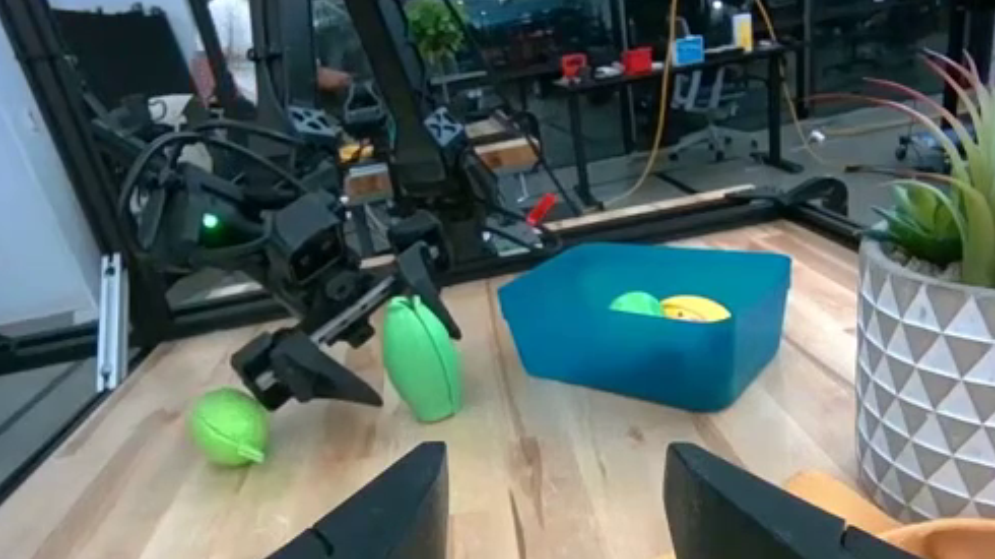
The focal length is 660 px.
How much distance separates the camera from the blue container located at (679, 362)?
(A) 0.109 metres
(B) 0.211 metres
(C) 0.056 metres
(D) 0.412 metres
D
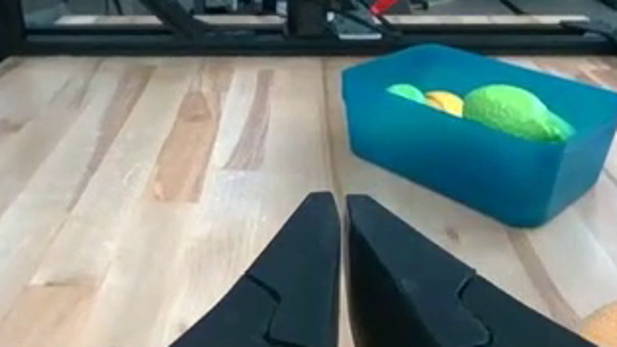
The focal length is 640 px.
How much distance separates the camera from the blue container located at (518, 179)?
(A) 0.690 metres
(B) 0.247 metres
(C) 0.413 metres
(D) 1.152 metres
C
